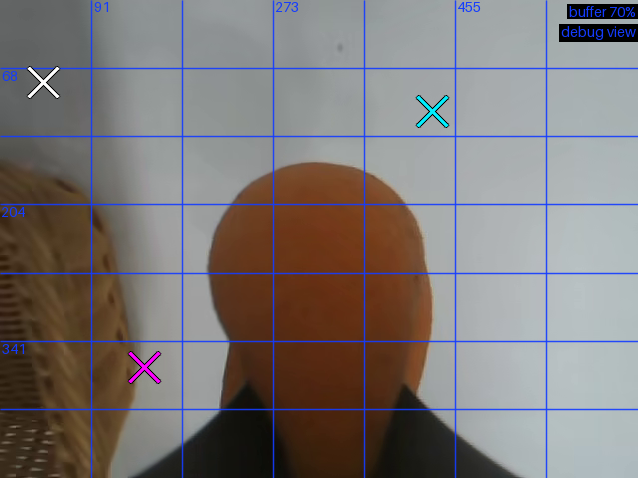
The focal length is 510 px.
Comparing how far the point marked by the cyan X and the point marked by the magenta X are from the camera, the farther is the point marked by the magenta X.
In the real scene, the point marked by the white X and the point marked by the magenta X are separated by 0.163m, point to point.
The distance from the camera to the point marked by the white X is 0.261m.
